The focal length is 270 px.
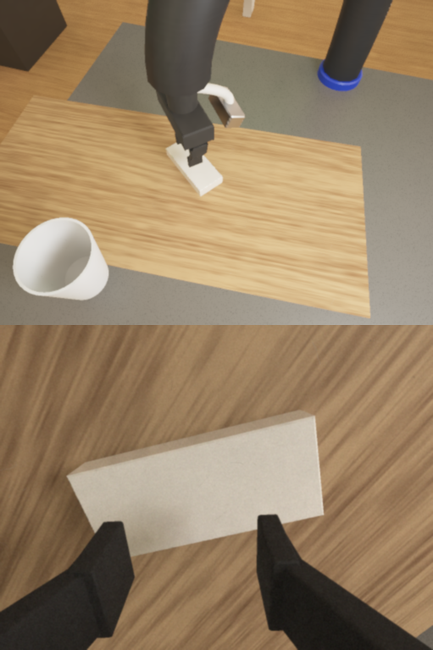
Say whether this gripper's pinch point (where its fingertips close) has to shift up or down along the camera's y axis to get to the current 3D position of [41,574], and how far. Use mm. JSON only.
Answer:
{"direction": "down", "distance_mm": 30}

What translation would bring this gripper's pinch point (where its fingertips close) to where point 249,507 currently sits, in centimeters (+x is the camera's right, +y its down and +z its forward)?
(2.3, -1.2, 2.9)

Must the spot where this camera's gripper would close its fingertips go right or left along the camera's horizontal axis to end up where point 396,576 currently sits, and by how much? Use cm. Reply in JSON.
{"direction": "right", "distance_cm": 11.9}

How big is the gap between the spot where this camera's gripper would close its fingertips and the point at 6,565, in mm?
132

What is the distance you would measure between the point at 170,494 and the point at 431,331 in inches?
5.14

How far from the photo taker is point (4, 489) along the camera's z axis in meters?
0.135

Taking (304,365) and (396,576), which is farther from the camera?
(396,576)

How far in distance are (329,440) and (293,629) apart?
0.306 feet

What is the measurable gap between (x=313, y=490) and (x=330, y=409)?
0.130 ft

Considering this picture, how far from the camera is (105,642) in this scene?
0.181m

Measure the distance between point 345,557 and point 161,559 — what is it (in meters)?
0.108

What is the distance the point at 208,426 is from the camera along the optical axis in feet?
0.412

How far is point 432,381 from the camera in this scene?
121 millimetres

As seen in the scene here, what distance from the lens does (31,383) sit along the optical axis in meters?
0.116

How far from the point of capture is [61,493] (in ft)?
0.450

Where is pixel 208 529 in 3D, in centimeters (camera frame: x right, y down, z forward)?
(-0.4, 1.9, 12.4)

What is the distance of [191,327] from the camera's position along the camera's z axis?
0.360ft

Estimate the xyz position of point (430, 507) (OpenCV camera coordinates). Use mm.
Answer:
(117, 11, 146)

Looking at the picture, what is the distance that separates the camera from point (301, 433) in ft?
0.353

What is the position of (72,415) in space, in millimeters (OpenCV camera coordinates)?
(-66, -33, 122)

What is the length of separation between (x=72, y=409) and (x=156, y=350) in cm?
4.6

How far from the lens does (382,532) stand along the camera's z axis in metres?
0.152

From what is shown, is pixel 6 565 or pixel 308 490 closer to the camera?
pixel 308 490

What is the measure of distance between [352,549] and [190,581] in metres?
0.097
